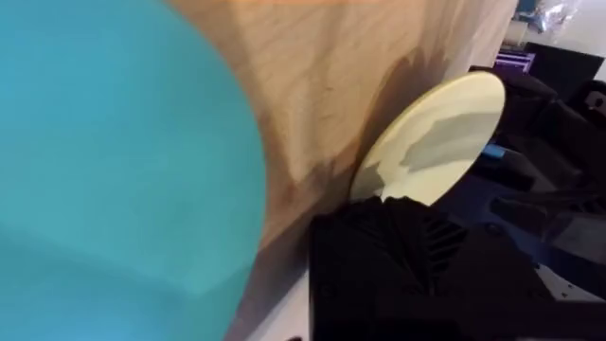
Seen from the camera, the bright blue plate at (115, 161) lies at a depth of two inches.
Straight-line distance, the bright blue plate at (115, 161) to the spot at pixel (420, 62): eight inches.
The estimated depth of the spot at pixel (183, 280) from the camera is three inches.
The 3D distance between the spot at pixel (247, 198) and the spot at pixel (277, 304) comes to four inches.
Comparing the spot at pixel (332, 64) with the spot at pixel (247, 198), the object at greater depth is the spot at pixel (332, 64).
